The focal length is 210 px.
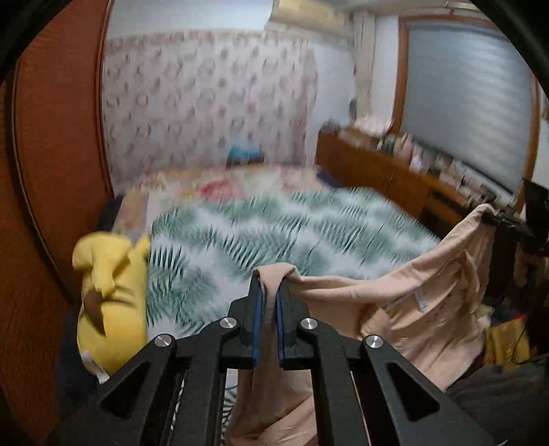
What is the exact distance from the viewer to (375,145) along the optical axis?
1626 millimetres

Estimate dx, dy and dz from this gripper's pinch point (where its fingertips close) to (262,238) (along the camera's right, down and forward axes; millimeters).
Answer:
(-14, -22, 263)

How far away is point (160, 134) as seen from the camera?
1617mm

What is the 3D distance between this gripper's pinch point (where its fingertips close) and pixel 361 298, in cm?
7.1

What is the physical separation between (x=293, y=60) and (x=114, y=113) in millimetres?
1770

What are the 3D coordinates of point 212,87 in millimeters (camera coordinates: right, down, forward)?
(-522, -1299, 1548)

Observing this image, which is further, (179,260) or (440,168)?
(440,168)

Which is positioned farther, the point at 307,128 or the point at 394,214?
the point at 307,128

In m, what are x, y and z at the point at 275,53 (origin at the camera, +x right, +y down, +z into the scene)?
(0.055, -1.696, 1.493)

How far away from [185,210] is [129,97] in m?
1.779

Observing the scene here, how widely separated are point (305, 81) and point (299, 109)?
0.334 metres

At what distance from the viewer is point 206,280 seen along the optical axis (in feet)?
0.981

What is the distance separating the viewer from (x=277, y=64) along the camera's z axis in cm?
156.9

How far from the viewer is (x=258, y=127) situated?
1901 millimetres

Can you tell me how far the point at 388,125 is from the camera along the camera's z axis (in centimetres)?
158.3

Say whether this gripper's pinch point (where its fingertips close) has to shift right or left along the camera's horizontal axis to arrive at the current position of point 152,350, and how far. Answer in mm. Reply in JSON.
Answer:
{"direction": "left", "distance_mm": 40}

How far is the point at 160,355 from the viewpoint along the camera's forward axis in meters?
0.054

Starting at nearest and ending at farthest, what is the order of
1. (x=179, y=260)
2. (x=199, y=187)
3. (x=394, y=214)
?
1. (x=179, y=260)
2. (x=394, y=214)
3. (x=199, y=187)

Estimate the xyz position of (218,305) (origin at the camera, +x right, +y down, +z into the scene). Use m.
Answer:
(-0.069, 0.100, 0.266)

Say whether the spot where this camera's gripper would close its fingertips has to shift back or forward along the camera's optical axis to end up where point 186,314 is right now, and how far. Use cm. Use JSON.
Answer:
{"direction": "forward", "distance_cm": 11.8}

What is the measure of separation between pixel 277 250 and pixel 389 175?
1445mm

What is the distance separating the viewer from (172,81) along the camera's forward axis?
4.509 ft

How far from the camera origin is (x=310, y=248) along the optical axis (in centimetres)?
38.1

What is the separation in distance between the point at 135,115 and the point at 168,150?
0.501 metres

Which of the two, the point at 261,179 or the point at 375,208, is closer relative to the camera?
the point at 375,208

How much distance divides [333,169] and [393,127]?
0.779 metres

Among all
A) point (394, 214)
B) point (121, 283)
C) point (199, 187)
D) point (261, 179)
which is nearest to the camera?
point (121, 283)
